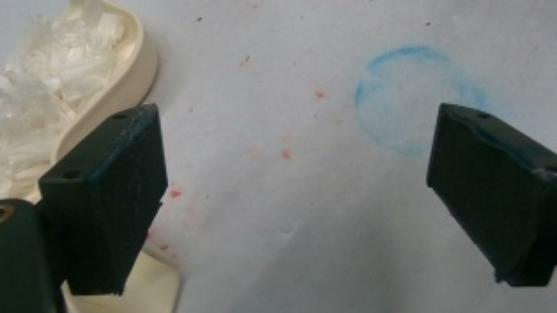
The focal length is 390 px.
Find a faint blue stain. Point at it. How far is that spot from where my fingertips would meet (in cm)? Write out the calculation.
Where the fingertips would meet: pixel (294, 137), depth ≈ 10.8 cm
Faint blue stain: pixel (414, 78), depth ≈ 14.9 cm
Ahead = object depth - fingertip depth = 14.9 - 10.8 = 4.1 cm
Right of the fingertips ≈ 4.8 cm
Down from the fingertips ≈ -2.5 cm
Straight-line distance = √(ahead² + right² + down²) = √(4.1² + 4.8² + (-2.5)²) = 6.8 cm
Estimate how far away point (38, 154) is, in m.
0.157
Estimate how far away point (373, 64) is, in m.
0.157
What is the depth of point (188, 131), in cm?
16.4
